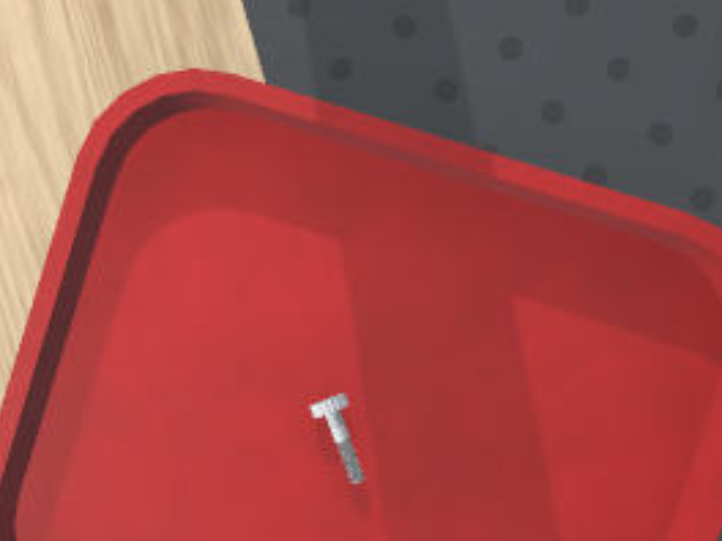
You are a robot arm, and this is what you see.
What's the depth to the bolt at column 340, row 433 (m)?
About 0.37 m.

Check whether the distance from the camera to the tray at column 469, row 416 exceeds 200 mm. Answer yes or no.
Yes.

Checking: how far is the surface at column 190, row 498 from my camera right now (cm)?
About 38 cm.

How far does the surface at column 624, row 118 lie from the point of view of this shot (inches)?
About 16 in.

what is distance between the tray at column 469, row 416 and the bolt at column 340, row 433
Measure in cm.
About 5 cm.

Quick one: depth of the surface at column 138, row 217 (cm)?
About 39 cm.

